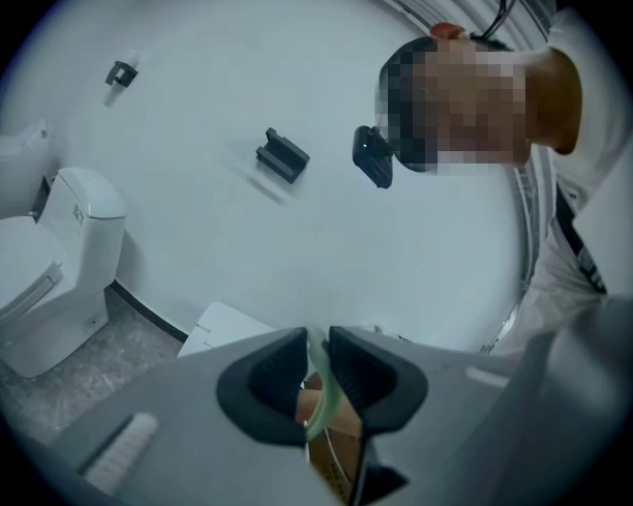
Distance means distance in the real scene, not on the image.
The segment joining the spot at pixel <332, 295> and the spot at pixel <276, 197> has a length of 19.9 in.
The segment joining the spot at pixel <419, 235> and the spot at pixel <408, 255> has a length of 4.8 in.
The segment joining the spot at pixel <204, 290> and the spot at pixel <182, 179> has a length of 19.2 in.
Measured from the camera, the closer of the spot at pixel <225, 216> and the spot at pixel <419, 235> is the spot at pixel <225, 216>.
The camera is separated from the spot at pixel <276, 197> by 22.5 in.
The z-distance from the camera to the spot at pixel <332, 295> is 28.7 in.
In this image, the depth of the spot at pixel <204, 290> is roughly 24.0 in.
Of the spot at pixel <408, 255> and the spot at pixel <182, 179>, the one in front from the camera's view is the spot at pixel <182, 179>.
